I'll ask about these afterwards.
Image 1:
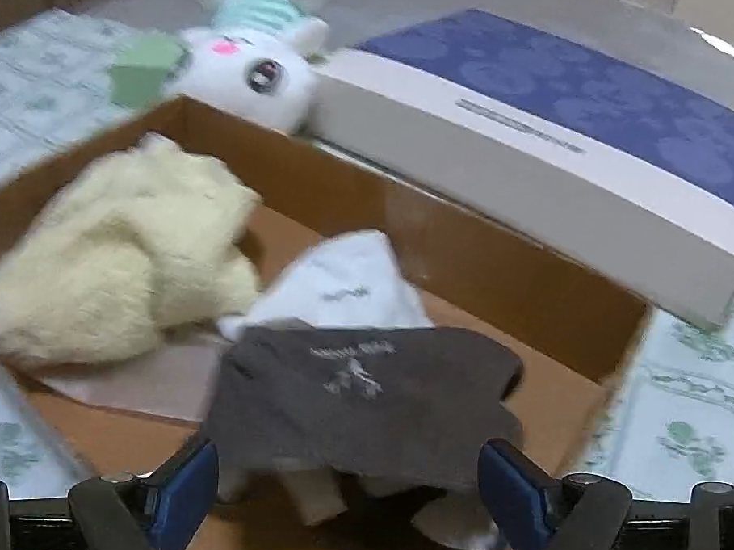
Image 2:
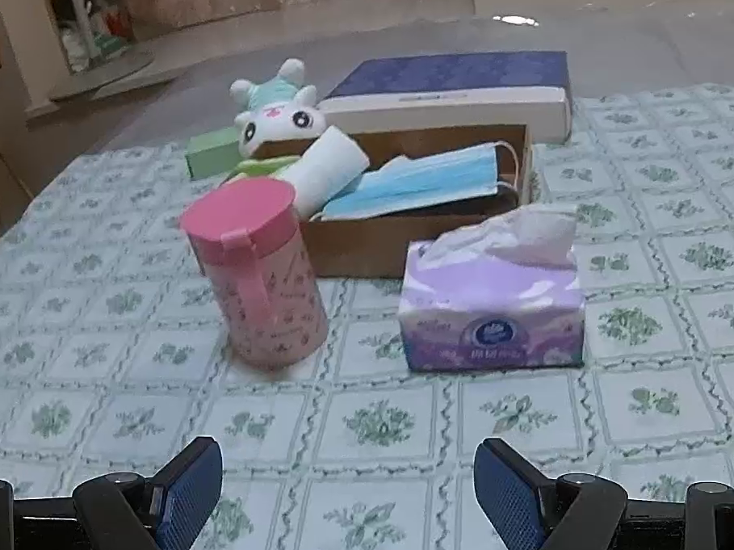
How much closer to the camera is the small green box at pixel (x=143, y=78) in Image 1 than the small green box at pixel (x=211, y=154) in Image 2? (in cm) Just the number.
35.5
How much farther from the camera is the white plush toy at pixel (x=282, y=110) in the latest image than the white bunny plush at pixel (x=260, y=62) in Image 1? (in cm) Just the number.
37.8
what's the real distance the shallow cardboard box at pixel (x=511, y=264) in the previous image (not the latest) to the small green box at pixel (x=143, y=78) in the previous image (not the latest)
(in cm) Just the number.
38.6
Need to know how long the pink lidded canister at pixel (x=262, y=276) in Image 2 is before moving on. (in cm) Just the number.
16.2
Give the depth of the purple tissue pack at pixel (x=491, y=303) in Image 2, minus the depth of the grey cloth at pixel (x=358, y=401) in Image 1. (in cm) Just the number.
18.9
